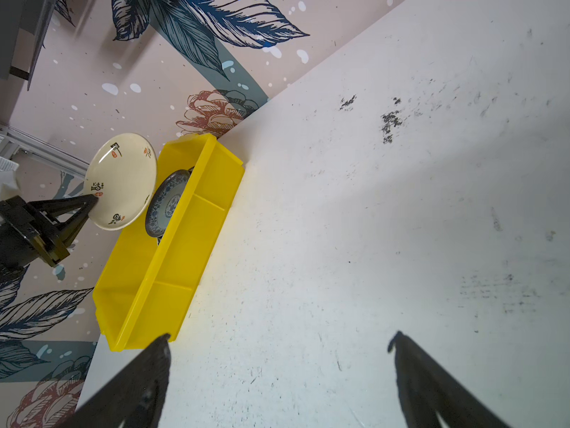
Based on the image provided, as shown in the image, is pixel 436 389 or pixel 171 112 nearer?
pixel 436 389

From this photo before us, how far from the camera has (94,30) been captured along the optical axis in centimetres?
45.6

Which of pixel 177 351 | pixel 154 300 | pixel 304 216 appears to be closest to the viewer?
pixel 304 216

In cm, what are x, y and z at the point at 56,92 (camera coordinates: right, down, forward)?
(-55.1, -27.2, 56.5)

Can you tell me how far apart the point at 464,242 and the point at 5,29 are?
0.60 meters

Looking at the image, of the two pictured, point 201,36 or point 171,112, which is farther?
point 171,112

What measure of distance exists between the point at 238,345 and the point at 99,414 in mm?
307

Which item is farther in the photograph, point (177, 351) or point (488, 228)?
point (177, 351)

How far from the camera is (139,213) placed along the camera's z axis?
0.37 meters

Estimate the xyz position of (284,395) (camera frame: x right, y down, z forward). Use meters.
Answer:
(0.000, 0.189, 0.272)

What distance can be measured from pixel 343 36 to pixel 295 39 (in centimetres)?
9.0

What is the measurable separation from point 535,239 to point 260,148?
1.364ft

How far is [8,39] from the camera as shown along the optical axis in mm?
327

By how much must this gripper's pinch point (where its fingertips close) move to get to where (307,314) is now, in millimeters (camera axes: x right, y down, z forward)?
(28, 62, 194)

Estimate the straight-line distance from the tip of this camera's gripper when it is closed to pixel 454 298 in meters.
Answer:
0.18

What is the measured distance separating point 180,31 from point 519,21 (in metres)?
0.51

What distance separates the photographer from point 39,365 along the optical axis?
609mm

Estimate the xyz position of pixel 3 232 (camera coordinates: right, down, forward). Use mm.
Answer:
(-369, 22, 308)

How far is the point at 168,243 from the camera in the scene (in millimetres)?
390

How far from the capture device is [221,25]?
0.45 meters

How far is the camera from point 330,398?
0.790 ft

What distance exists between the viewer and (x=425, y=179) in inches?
10.25

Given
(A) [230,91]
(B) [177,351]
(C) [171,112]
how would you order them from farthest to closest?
1. (C) [171,112]
2. (A) [230,91]
3. (B) [177,351]

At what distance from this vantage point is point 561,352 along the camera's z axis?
162 millimetres

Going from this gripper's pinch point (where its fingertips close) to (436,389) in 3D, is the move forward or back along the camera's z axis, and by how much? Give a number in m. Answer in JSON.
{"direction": "back", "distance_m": 0.026}

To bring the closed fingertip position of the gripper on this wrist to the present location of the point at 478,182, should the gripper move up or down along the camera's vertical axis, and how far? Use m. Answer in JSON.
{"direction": "up", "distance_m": 0.078}

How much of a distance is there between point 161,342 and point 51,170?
931 millimetres
